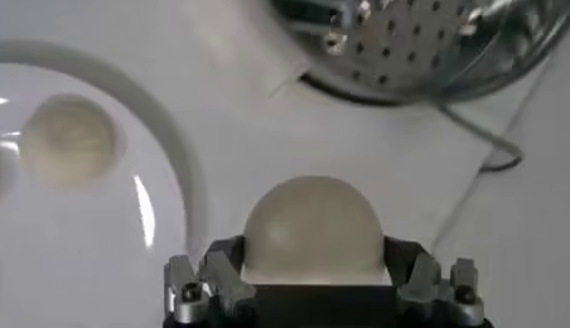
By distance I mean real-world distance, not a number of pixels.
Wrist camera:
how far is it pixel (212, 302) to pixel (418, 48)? Somewhere around 11.1 inches.
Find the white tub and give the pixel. I don't see the white tub anywhere in the frame.
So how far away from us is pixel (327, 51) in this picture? Looks like 13.0 inches.
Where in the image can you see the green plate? This image doesn't seem to have a green plate in it.
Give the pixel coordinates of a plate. (158, 211)
